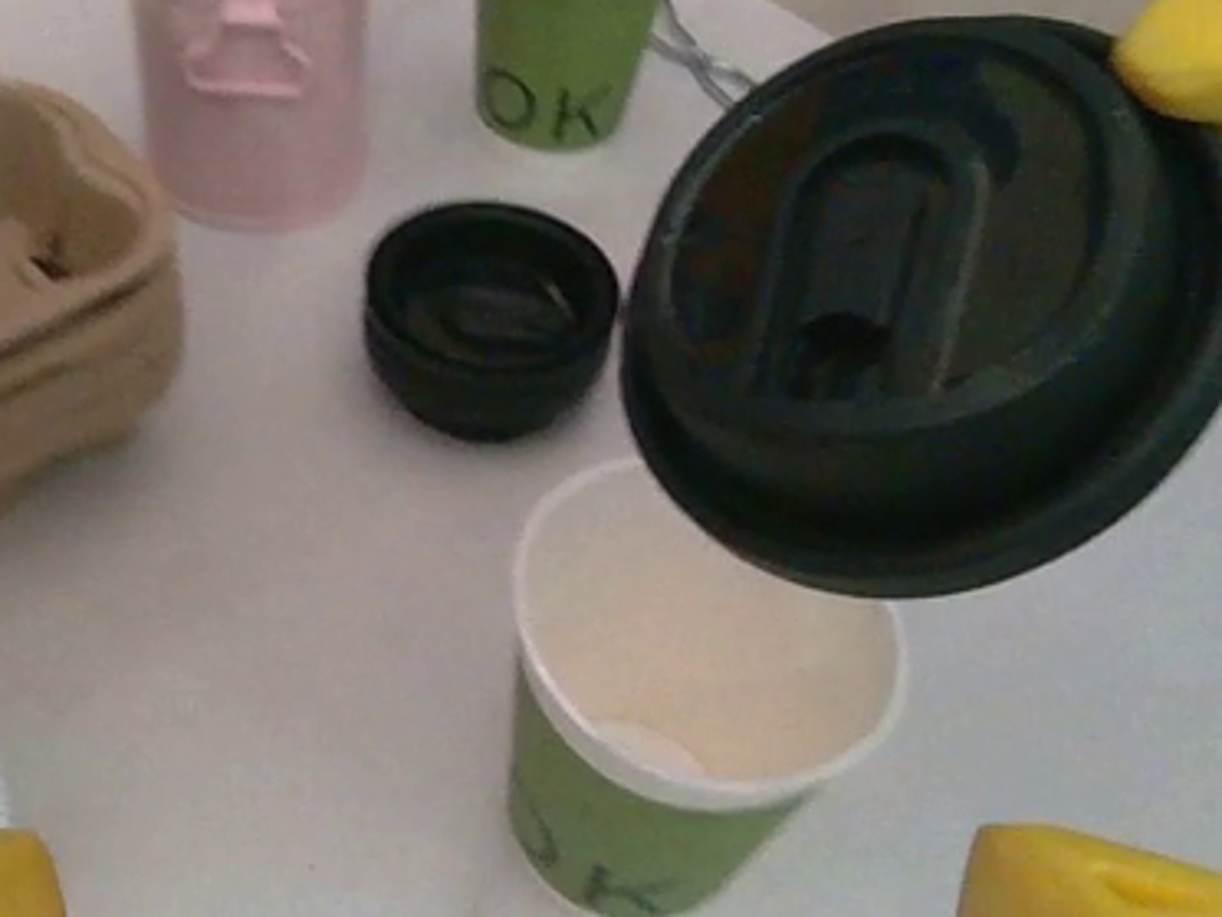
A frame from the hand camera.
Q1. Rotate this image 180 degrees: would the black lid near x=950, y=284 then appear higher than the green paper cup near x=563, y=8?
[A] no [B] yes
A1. [B] yes

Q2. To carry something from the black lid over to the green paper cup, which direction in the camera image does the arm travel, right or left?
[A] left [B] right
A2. [A] left

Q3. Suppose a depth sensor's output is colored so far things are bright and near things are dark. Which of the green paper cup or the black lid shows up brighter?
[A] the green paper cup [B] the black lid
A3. [A] the green paper cup

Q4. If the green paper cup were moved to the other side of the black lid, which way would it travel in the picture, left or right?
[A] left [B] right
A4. [B] right

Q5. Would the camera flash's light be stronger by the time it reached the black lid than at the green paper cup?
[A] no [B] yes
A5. [B] yes

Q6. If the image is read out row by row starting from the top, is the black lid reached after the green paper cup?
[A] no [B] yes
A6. [B] yes

